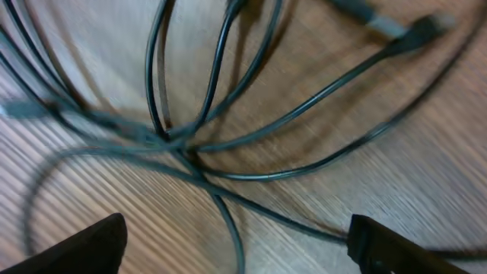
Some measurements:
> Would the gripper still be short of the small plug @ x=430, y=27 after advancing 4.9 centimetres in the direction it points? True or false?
False
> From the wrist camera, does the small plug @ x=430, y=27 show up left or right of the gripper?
Right
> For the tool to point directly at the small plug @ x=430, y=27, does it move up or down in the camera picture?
Up
